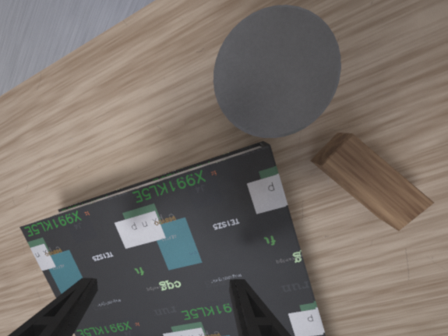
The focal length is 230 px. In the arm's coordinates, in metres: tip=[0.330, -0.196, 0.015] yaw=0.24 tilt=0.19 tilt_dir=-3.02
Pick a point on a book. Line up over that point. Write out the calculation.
Book: at (183, 262)
Spot straight below the gripper: (180, 249)
Error right in the image: about 0.001 m
Error up in the image: about -0.007 m
Image right, in the arm's axes = (cos(yaw), sin(yaw)) = (cos(0.24), sin(0.24)) = (0.971, 0.238)
Image up, in the arm's axes = (-sin(yaw), cos(yaw)) = (-0.238, 0.971)
Move = error right * image right + error up * image up = 0.001 * (0.971, 0.238) + (-0.007) * (-0.238, 0.971) = (0.003, -0.007) m
Goal = tip + move = (0.330, -0.196) + (0.003, -0.007) = (0.333, -0.203) m
Distance to move = sqrt(0.003^2 + (-0.007)^2) = 0.008 m
Lined up to begin with (within 0.02 m)? 0.008 < 0.02, so yes
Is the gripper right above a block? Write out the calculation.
Block: at (371, 180)
Spot straight below the gripper: (180, 249)
Error right in the image: about 0.086 m
Error up in the image: about 0.039 m
Image right, in the arm's axes = (cos(yaw), sin(yaw)) = (cos(0.24), sin(0.24)) = (0.971, 0.238)
Image up, in the arm's axes = (-sin(yaw), cos(yaw)) = (-0.238, 0.971)
Move = error right * image right + error up * image up = 0.086 * (0.971, 0.238) + 0.039 * (-0.238, 0.971) = (0.074, 0.058) m
Goal = tip + move = (0.330, -0.196) + (0.074, 0.058) = (0.404, -0.138) m
Distance to move = sqrt(0.074^2 + 0.058^2) = 0.094 m
Lined up (within 0.02 m)? 0.094 >= 0.02, so no
